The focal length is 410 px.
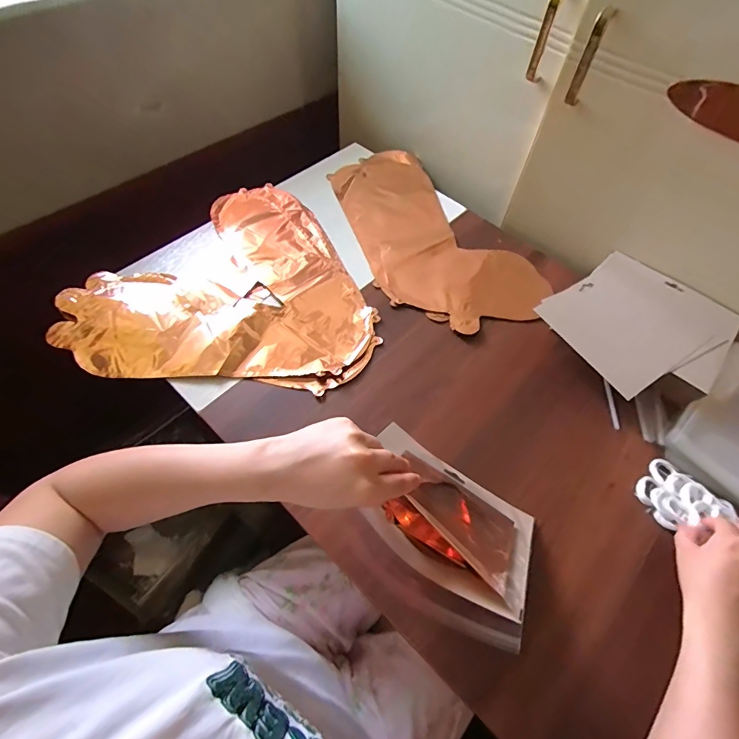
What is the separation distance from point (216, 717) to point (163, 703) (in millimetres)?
34

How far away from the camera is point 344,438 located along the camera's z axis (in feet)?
1.06

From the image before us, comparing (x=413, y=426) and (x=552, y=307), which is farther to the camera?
(x=552, y=307)

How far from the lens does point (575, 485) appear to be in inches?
19.39

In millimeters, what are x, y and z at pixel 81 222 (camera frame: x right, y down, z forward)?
(-524, -267, 749)

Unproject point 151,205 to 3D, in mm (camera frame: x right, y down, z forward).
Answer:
(-422, -318, 800)

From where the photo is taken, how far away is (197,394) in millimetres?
527

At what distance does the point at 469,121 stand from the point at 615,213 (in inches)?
13.67

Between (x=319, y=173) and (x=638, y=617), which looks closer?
(x=638, y=617)

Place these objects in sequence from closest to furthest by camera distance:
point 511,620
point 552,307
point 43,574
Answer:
point 43,574, point 511,620, point 552,307

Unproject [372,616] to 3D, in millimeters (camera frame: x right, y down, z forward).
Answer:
(5, 350, 584)

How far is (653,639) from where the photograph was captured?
414mm

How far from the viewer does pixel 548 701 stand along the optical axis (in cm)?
38.1

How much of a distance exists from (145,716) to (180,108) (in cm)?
106.0

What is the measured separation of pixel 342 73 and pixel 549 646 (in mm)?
1058

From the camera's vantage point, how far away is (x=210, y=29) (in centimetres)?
80.8

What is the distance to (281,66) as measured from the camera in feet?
3.26

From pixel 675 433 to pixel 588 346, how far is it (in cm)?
14.6

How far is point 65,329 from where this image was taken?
1.843 ft

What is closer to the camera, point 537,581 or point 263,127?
point 537,581

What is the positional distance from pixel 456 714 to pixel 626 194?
87.2 cm

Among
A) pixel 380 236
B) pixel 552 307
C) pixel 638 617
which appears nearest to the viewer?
pixel 638 617

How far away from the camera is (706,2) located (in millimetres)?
688
